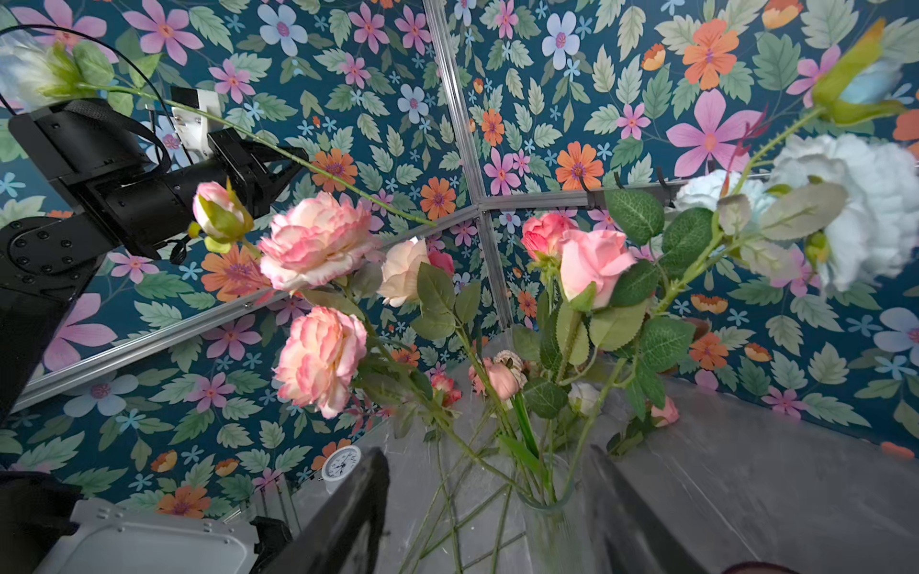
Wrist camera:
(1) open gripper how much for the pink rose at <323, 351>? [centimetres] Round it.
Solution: Around 5 centimeters
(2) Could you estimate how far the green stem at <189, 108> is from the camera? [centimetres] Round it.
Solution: Around 37 centimeters
